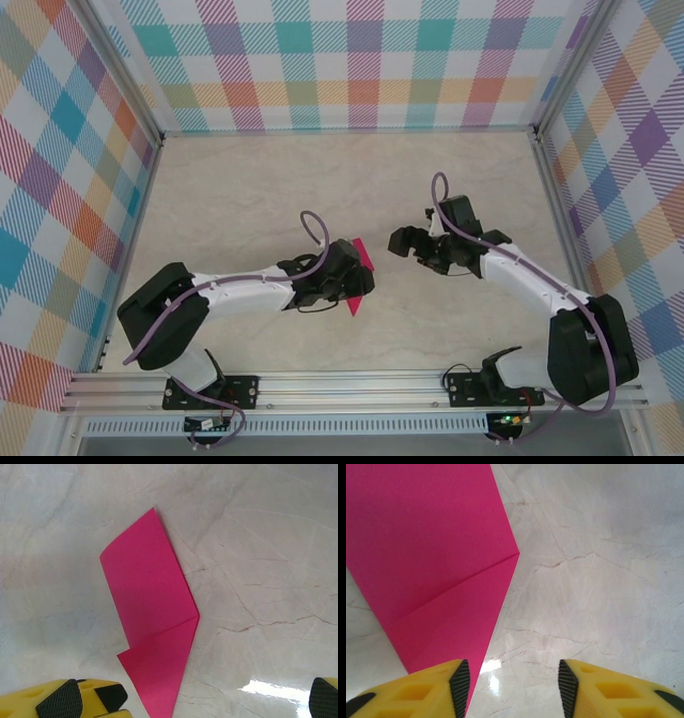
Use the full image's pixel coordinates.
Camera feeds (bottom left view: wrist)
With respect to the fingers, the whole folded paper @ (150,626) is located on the left.
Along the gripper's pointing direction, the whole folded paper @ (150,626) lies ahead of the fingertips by 13.6 centimeters.
